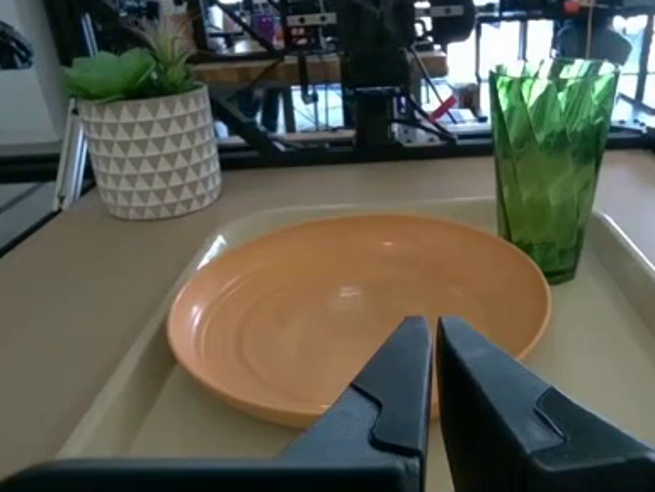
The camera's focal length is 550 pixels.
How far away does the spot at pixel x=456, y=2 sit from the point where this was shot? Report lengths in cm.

Its depth is about 53.0 cm.

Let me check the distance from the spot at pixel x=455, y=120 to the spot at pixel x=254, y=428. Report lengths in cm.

About 64.2 cm, straight-line.

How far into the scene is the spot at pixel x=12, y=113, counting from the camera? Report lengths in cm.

About 375.4 cm.

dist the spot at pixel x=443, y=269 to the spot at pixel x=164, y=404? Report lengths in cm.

Estimated: 22.3 cm.

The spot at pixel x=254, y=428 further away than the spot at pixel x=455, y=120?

No.

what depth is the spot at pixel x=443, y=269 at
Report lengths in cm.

Roughly 43.1 cm from the viewpoint.

